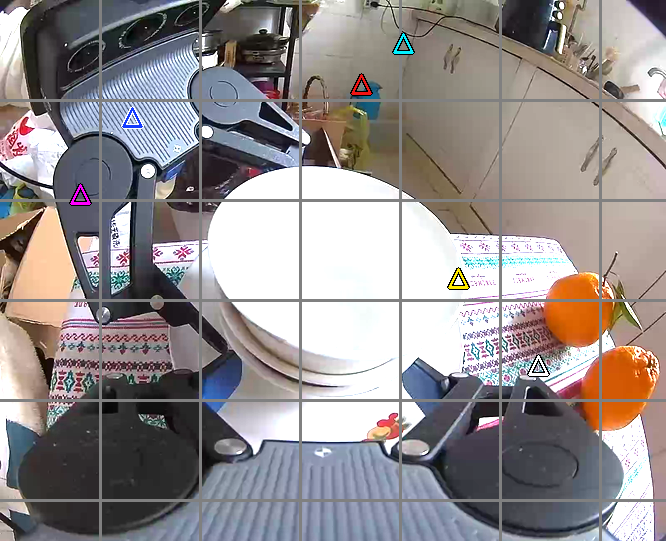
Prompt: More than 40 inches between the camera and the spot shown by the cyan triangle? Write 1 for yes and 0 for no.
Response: 1

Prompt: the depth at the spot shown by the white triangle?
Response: 9.4 inches

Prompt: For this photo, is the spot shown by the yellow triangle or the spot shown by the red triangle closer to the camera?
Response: The spot shown by the yellow triangle

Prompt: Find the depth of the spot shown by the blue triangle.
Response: 4.6 inches

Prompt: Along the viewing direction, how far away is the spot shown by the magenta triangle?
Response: 4.1 inches

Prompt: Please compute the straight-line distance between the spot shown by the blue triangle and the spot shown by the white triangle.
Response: 14.3 inches

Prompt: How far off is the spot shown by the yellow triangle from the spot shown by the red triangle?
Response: 69.1 inches

